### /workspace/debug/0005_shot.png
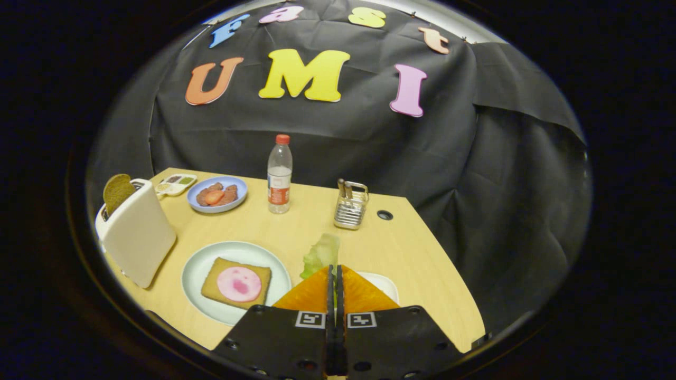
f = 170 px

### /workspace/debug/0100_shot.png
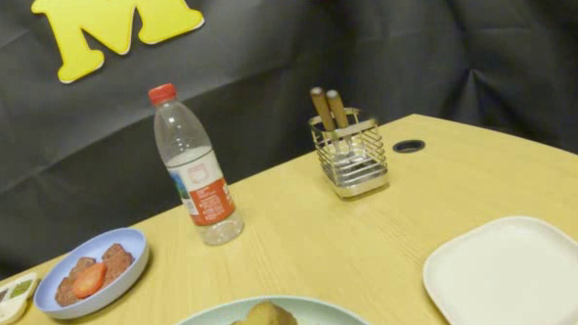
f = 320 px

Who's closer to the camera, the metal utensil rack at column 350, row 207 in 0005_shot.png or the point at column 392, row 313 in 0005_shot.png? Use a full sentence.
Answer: Looking at the metal utensil rack at column 350, row 207 in 0005_shot.png and the point at column 392, row 313 in 0005_shot.png, the camera sits closer to the point at column 392, row 313 in 0005_shot.png.
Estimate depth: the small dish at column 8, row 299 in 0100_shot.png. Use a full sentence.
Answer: The depth of the small dish at column 8, row 299 in 0100_shot.png is 33.6 centimetres.
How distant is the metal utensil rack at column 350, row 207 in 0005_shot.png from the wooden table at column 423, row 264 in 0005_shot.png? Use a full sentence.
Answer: Taking depth into account, the wooden table at column 423, row 264 in 0005_shot.png and the metal utensil rack at column 350, row 207 in 0005_shot.png are 26.0 centimetres apart.
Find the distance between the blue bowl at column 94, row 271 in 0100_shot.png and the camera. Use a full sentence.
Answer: The blue bowl at column 94, row 271 in 0100_shot.png appears at a camera distance of 35.4 centimetres.
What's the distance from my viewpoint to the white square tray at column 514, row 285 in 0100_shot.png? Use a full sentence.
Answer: The range from the camera to the white square tray at column 514, row 285 in 0100_shot.png is 17.9 centimetres.
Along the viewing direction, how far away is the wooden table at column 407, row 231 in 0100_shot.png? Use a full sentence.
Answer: Looking through the camera, the wooden table at column 407, row 231 in 0100_shot.png is about 32.2 centimetres away.
